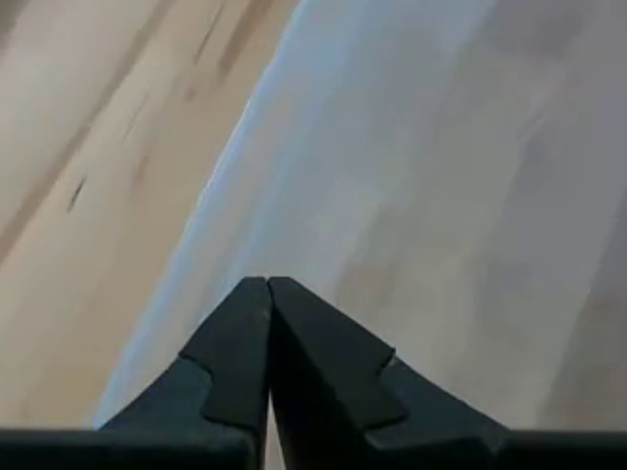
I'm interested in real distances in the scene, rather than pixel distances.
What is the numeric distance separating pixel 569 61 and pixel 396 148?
9.0 cm

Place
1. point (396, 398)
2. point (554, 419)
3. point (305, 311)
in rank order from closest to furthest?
1. point (396, 398)
2. point (305, 311)
3. point (554, 419)

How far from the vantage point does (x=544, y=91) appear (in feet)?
0.96

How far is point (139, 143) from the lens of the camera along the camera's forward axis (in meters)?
0.28

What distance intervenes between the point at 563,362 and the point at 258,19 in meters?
0.20

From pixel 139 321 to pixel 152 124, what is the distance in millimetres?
93

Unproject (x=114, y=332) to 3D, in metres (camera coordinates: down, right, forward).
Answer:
(0.042, -0.085, 0.254)

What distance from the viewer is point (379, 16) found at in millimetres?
301

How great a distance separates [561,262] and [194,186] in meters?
0.16

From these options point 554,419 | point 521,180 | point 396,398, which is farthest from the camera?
point 521,180

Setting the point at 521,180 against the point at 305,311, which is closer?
the point at 305,311

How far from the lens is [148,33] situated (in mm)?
295

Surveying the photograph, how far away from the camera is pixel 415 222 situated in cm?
27.2

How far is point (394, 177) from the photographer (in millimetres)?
278

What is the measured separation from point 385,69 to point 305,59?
38 mm

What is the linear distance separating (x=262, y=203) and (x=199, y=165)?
34 mm

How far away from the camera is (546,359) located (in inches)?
10.17

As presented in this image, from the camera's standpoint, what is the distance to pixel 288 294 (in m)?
0.10

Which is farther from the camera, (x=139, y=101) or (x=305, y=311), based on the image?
(x=139, y=101)

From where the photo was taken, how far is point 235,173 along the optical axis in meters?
0.28

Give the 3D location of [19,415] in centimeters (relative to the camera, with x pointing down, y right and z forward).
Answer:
(7.6, -12.1, 24.3)

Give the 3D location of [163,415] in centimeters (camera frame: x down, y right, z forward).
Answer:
(1.8, -1.5, 6.0)

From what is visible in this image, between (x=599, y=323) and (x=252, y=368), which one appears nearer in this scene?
(x=252, y=368)
